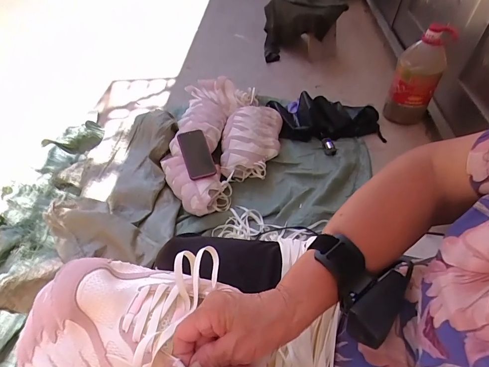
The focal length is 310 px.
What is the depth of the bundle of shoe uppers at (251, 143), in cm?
111.6
